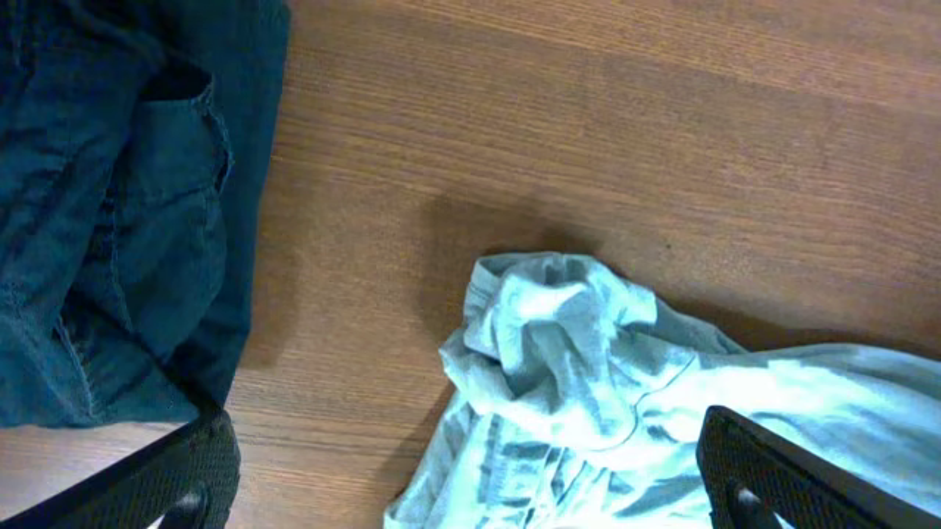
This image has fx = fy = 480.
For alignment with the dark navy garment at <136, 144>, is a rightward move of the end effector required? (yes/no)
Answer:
no
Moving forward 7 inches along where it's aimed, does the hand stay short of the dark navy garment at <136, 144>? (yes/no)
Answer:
no
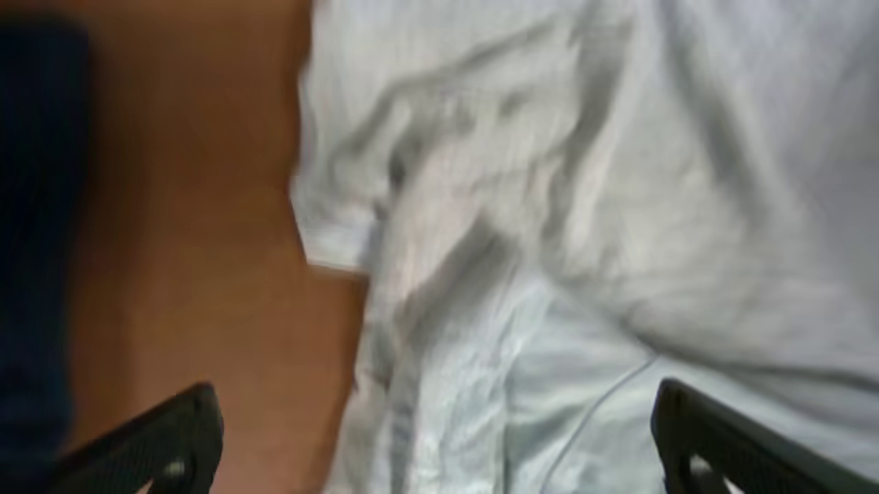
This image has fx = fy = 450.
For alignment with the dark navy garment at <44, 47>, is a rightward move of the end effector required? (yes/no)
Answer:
no
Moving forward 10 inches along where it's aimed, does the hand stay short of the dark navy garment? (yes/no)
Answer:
no
